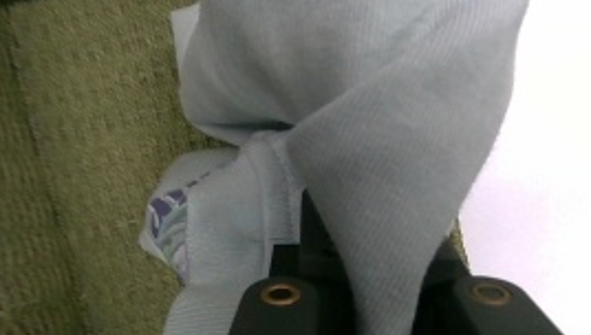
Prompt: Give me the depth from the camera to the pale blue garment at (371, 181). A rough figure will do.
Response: ~8cm

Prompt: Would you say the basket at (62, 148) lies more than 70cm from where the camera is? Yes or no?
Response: no

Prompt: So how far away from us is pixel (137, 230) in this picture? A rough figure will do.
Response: ~36cm

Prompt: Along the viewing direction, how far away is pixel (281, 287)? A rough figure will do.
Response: ~8cm

